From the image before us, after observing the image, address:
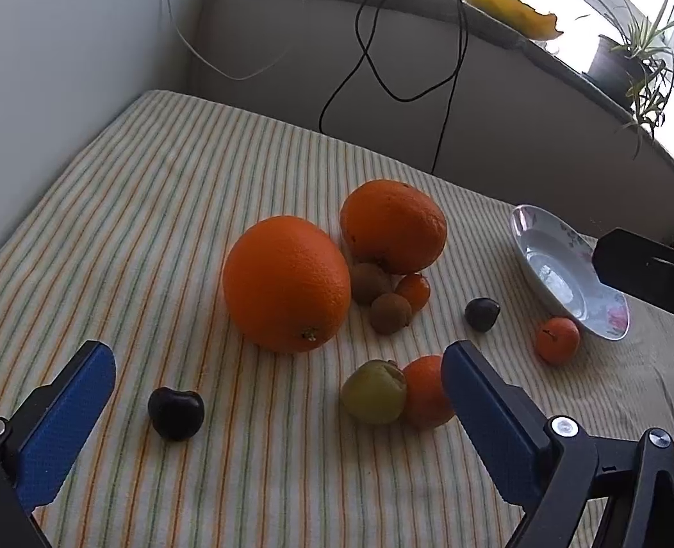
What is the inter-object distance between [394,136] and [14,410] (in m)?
0.61

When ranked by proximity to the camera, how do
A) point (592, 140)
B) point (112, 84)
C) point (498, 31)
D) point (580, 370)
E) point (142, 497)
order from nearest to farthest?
point (142, 497)
point (112, 84)
point (580, 370)
point (498, 31)
point (592, 140)

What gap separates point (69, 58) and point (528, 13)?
0.63m

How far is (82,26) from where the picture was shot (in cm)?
18.4

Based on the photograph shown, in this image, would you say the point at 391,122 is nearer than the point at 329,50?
No

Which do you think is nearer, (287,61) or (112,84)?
(112,84)

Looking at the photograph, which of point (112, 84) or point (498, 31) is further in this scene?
point (498, 31)

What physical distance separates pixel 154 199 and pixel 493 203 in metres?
0.38

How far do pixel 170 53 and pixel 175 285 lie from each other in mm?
346

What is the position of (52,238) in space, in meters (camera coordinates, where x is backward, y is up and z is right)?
(-0.189, 0.017, -0.168)

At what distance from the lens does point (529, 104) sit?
56.7cm

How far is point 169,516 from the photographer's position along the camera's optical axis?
0.426 ft

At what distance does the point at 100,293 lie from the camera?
184 millimetres

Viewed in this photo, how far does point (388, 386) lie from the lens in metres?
0.19

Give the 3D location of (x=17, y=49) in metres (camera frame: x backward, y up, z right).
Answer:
(-0.130, 0.117, -0.166)

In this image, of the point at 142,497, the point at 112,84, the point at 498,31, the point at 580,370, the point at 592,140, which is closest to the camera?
the point at 142,497

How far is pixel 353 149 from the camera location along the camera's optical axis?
39.4cm

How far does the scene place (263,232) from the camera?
19.1cm

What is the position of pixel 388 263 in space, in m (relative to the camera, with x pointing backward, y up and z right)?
(-0.259, 0.007, 0.034)

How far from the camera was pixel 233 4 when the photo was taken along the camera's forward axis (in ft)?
1.47

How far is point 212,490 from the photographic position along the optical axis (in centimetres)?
14.6

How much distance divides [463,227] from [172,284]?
0.911ft

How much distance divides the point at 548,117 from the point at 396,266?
0.54 m
